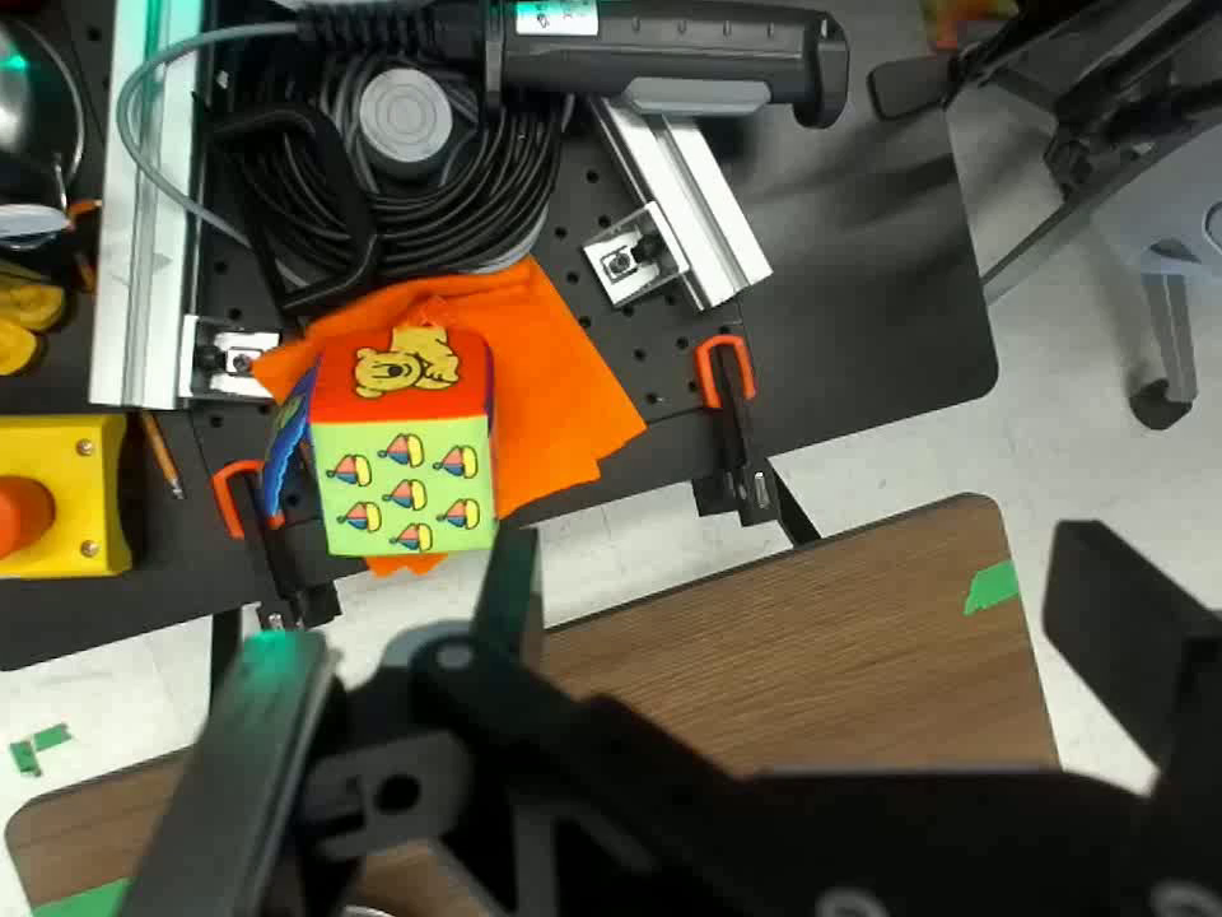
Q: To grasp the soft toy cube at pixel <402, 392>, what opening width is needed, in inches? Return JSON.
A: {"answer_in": 3.1}
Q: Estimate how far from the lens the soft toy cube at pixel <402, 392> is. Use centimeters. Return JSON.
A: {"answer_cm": 43.0}
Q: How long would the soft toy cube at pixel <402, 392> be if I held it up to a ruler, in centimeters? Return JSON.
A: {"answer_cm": 11.4}
